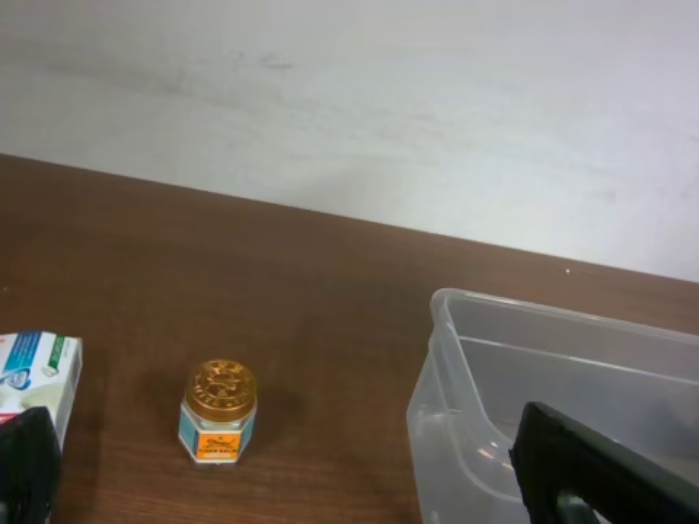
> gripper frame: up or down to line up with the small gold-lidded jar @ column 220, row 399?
down
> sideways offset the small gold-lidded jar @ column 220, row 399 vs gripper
1.5 inches to the left
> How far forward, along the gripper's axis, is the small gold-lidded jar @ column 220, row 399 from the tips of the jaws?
5.0 inches
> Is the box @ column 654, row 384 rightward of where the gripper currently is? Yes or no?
yes
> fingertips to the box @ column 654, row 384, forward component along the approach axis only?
7.0 inches
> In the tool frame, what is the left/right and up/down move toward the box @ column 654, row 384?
9.7 inches to the right; 5.5 inches down
